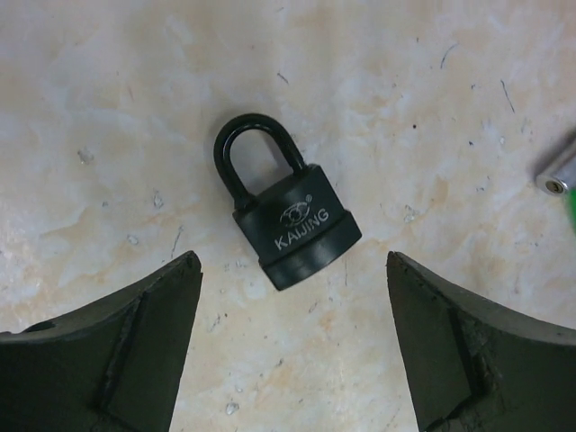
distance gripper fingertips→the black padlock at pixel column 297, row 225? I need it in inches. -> 1.3
